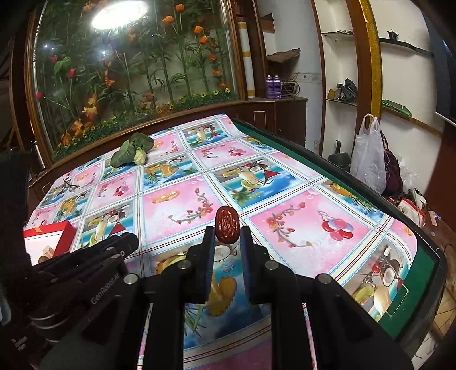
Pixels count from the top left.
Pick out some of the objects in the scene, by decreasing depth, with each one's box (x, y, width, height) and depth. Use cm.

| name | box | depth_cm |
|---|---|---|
| purple bottle | [266, 75, 8, 24] | 120.3 |
| purple bottle | [273, 75, 9, 24] | 117.9 |
| black bag | [337, 78, 21, 25] | 80.0 |
| white plastic bag | [350, 114, 36, 80] | 69.2 |
| green leafy vegetable | [129, 132, 25, 20] | 43.7 |
| green leafy vegetable | [110, 140, 26, 28] | 42.0 |

